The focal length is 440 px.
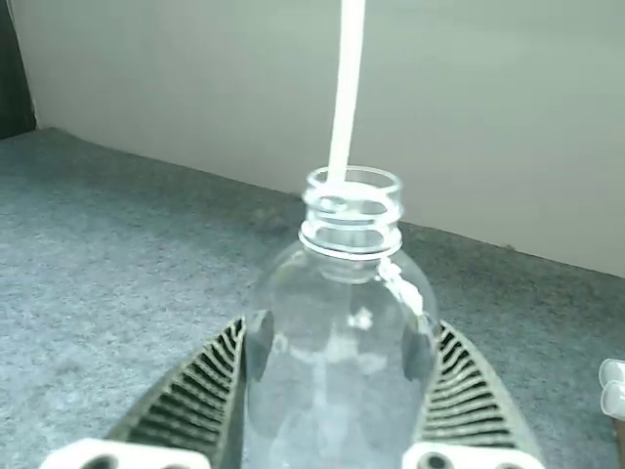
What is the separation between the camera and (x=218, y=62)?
50.8cm

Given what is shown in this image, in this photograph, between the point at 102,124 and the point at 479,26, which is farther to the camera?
the point at 102,124

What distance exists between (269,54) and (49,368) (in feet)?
1.191

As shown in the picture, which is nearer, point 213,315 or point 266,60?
point 213,315

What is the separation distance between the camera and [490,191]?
447 mm

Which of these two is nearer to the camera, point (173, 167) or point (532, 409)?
point (532, 409)

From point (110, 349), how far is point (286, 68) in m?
0.331

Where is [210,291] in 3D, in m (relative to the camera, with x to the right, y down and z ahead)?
(-0.093, 0.046, 0.361)

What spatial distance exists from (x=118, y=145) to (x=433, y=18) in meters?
0.458

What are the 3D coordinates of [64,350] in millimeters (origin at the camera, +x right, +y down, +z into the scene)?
(-172, 77, 293)

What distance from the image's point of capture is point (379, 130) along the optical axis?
469 millimetres

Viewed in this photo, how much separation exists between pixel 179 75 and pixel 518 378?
48.5 cm

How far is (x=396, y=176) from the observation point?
483 millimetres

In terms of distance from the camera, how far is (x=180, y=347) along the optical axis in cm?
30.3

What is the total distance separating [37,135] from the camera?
0.665 metres

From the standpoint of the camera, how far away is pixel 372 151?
483mm

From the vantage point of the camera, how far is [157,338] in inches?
12.18

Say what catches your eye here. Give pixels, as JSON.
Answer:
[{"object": "clear bottle", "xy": [342, 323]}]
